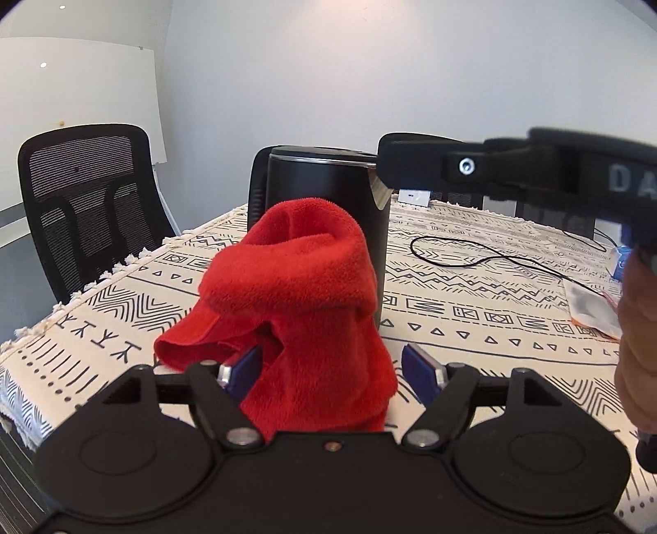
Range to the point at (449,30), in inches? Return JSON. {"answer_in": 45.3}
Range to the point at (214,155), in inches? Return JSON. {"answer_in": 72.5}
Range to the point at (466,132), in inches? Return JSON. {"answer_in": 52.7}
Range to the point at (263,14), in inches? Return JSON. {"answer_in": 55.0}
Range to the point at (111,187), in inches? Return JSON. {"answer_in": 26.3}
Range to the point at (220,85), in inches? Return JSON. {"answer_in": 64.9}
